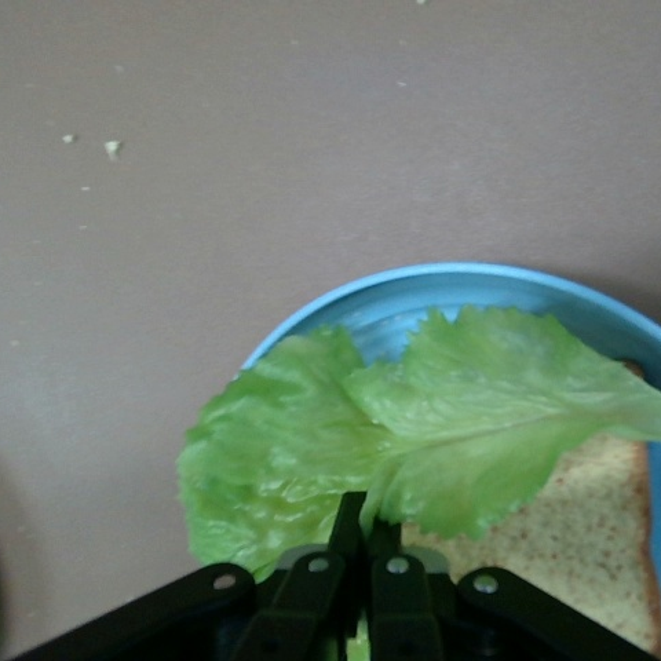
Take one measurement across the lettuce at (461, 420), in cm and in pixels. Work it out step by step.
True size ≈ 14.3 cm
Opposite edges: (179, 474), (646, 385)
Size in the image = sqrt((646 - 179)^2 + (474 - 385)^2) = 475 px
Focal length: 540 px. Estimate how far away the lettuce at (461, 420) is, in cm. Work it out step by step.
Depth = focal length * true size / size in the image = 540 * 14.3 / 475 = 16.3 cm
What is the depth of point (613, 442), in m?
0.157
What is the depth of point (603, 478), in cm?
15.9
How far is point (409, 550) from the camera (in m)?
0.130
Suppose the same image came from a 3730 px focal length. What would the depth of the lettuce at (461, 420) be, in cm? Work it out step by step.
Depth = focal length * true size / size in the image = 3730 * 14.3 / 475 = 112.3 cm
